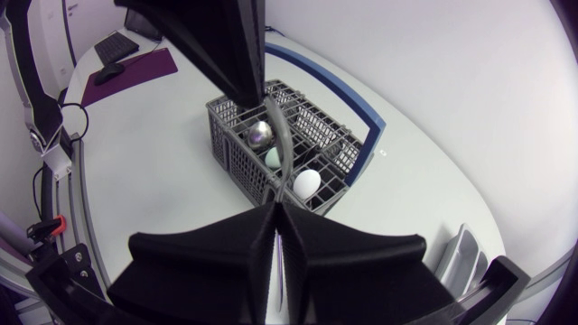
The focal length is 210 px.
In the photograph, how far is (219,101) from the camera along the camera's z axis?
29.2 cm

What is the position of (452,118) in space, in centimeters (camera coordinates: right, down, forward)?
(55.8, -10.9, 49.0)

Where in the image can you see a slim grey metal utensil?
[284, 148]

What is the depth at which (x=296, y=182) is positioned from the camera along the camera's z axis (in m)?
0.201

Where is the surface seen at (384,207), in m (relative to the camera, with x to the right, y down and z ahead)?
(0.207, 0.110, 0.364)

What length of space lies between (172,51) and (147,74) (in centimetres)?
17.9

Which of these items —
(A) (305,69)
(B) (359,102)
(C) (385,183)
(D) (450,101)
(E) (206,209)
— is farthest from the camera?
(D) (450,101)

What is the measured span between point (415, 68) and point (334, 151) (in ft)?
1.724

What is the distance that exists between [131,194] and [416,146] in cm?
71.3

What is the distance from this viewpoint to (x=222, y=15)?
0.202 feet

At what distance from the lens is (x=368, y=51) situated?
2.071 ft

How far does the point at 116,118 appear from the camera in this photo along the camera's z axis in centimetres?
38.5

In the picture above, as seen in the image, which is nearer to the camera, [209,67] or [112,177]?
[209,67]

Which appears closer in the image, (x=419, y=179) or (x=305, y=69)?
(x=305, y=69)

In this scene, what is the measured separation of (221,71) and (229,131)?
18.0 centimetres

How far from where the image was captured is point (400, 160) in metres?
0.463

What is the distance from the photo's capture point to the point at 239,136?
0.855ft

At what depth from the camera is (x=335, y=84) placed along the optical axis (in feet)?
0.621
